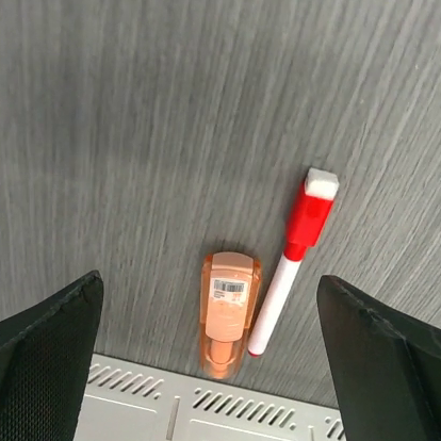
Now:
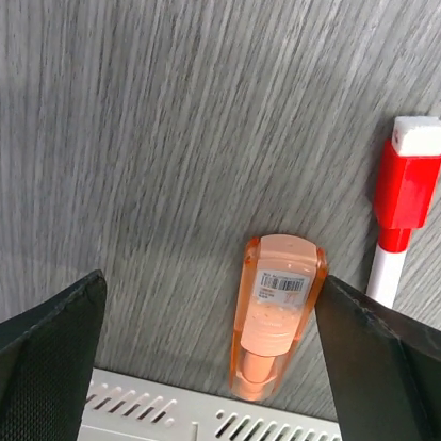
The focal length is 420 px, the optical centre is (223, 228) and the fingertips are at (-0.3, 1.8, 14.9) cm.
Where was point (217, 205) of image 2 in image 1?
[178, 231]
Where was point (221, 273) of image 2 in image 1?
[187, 280]
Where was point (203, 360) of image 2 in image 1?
[182, 348]
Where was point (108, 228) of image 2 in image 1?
[104, 249]
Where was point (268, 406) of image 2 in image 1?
[237, 385]
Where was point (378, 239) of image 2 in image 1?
[284, 251]
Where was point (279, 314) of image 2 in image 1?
[230, 309]
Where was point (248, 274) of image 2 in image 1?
[205, 281]
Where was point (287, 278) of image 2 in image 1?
[231, 283]
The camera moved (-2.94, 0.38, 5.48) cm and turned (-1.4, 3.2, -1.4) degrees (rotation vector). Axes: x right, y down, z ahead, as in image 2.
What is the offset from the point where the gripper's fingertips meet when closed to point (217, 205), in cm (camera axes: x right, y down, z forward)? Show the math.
Same point in image 1: (178, 231)
Lens distortion: small
Corrected for the turn = (178, 231) rotated by (1.4, -3.2, 1.4) degrees = (154, 219)
Parallax in x = 154 - 217 = -63 px
Pixels from centre = 154 - 223 = -69 px
Depth = (focal length * move right - pixels from centre * move ahead) / parallax = (420 * (-2.94) - (-69) * 5.48) / (-63) = (-1234.8 - (-378.12)) / (-63) = -856.68 / (-63) = 13.6 cm
Right of the camera = (x - centre x) * depth / focal length = (217 - 223) * 13.6 / 420 = -0.2 cm
Down from the camera = (y - centre y) * depth / focal length = (205 - 228) * 13.6 / 420 = -0.7 cm
Offset = (right, down, depth) - fingertips = (-0.2, -0.7, 13.6) - (-0.3, 1.8, 14.9) = (0.1, -2.5, -1.3) cm
Between the fingers? no
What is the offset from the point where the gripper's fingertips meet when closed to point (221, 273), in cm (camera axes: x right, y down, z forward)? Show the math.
Same point in image 1: (187, 280)
Lens distortion: small
Corrected for the turn = (187, 280) rotated by (1.4, -3.2, 1.4) degrees = (162, 269)
Parallax in x = 162 - 221 = -59 px
Pixels from centre = 162 - 223 = -61 px
Depth = (focal length * move right - pixels from centre * move ahead) / parallax = (420 * (-2.94) - (-61) * 5.48) / (-59) = (-1234.8 - (-334.28)) / (-59) = -900.52 / (-59) = 15.3 cm
Right of the camera = (x - centre x) * depth / focal length = (221 - 223) * 15.3 / 420 = -0.1 cm
Down from the camera = (y - centre y) * depth / focal length = (273 - 228) * 15.3 / 420 = 1.6 cm
Offset = (right, down, depth) - fingertips = (-0.1, 1.6, 15.3) - (-0.3, 1.8, 14.9) = (0.2, -0.2, 0.4) cm
Between the fingers? yes
